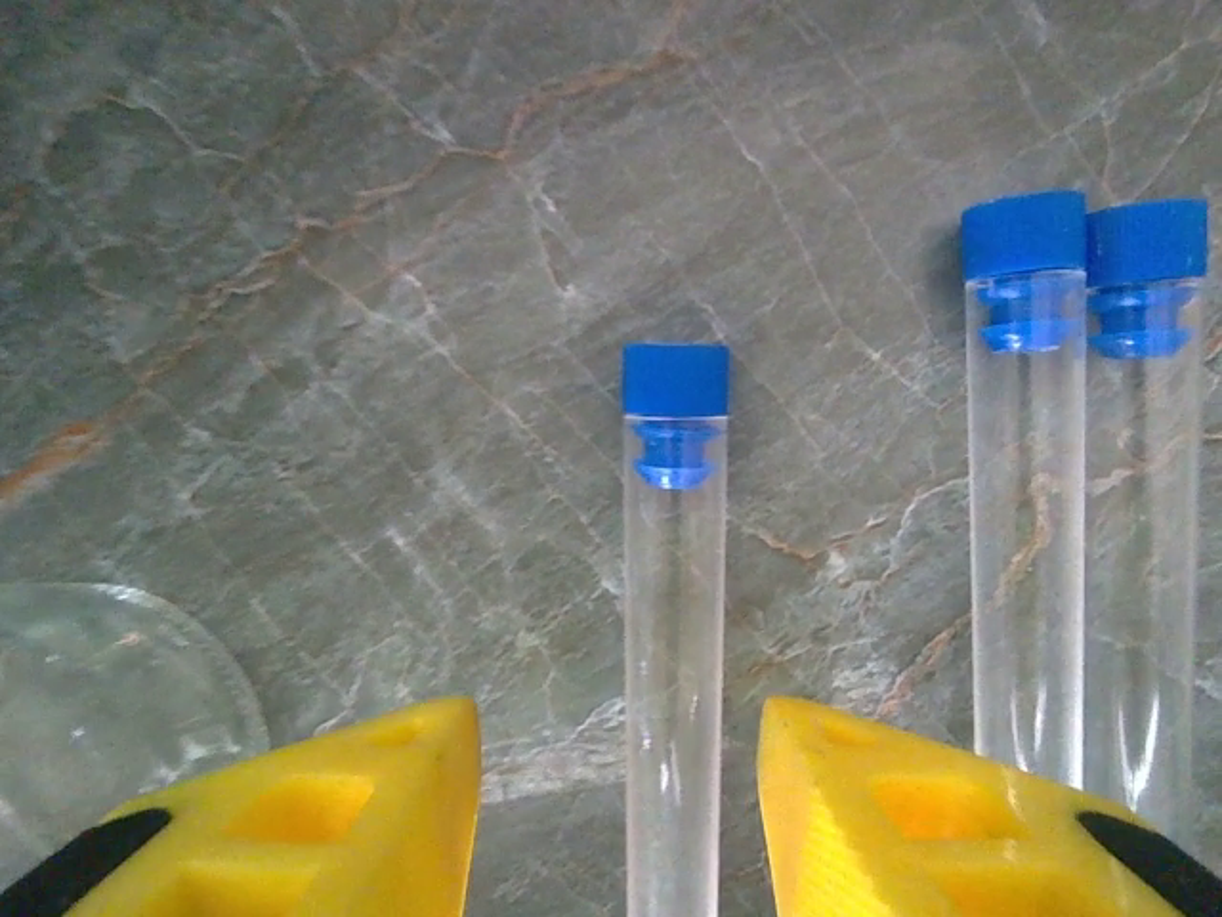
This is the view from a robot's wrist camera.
The side of the image the blue cap at pixel (1024, 234) must move toward to reach the blue-capped test tube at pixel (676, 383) is the left.
In image terms, the vertical direction the blue cap at pixel (1024, 234) must move to reach the blue-capped test tube is down.
